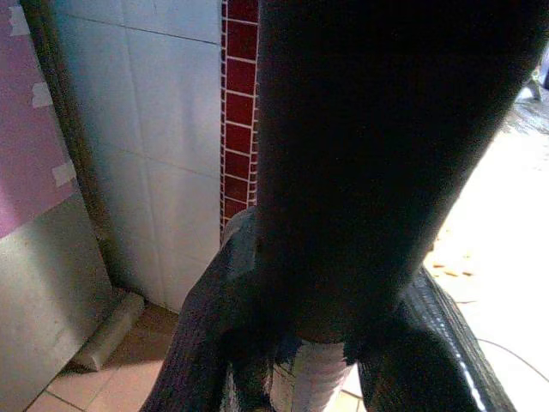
From the camera's viewpoint, is point 63,346 closer in than point 365,337?
[A] Yes
[B] No
Answer: [B] No
From the camera's viewpoint, is point 27,254 closer in than point 29,97?
[A] No
[B] Yes
Answer: [A] No
From the camera's viewpoint, is point 123,151 closer in than point 305,344?
[A] Yes
[B] No
Answer: [B] No
Less than 100 cm between the lens and point 88,164?
[A] Yes
[B] No
Answer: [A] Yes
